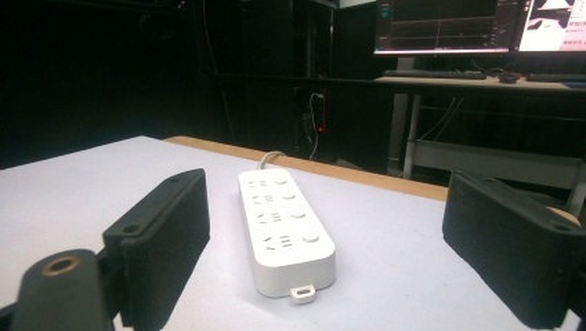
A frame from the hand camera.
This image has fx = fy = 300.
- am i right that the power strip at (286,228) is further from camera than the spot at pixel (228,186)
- no
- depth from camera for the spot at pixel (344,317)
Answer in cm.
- approximately 22.7cm
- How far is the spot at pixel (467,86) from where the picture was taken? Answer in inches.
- approximately 39.7in
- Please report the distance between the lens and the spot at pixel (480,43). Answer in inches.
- approximately 54.8in
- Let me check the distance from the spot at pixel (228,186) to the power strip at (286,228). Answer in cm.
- approximately 17.1cm
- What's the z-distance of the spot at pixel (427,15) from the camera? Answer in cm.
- approximately 145.2cm
